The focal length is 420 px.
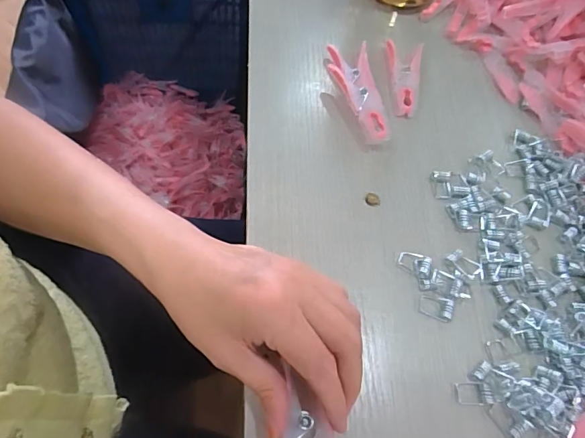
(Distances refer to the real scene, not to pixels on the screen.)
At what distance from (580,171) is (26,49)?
0.863 m

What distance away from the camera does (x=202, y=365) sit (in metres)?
0.476

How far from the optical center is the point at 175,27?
1.050 meters

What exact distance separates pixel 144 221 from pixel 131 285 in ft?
0.719

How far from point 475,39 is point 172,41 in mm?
881

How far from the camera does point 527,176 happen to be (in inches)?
13.51

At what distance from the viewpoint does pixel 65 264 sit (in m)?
0.437

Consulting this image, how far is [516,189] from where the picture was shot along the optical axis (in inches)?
13.30

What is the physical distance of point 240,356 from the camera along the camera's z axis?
0.771ft

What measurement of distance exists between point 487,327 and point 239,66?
1.025 meters

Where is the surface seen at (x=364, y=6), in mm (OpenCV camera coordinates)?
(72, -212, 421)

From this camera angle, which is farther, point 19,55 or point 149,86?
point 149,86

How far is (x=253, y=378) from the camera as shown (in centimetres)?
23.5

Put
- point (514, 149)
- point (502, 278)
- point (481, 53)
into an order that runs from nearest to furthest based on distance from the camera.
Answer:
point (502, 278) < point (514, 149) < point (481, 53)

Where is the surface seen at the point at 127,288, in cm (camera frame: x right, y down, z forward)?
(-17.7, 7.5, 45.7)

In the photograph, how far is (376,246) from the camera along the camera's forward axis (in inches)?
12.15

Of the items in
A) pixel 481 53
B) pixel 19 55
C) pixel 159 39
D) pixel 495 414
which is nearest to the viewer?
pixel 495 414

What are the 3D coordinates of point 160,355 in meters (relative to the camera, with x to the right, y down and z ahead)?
(-0.145, 0.151, 0.468)

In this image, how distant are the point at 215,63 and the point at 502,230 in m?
0.998

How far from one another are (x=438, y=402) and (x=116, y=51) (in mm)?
1124

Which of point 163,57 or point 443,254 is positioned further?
point 163,57

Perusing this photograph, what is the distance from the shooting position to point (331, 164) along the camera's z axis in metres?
0.334

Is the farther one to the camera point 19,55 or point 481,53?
point 19,55
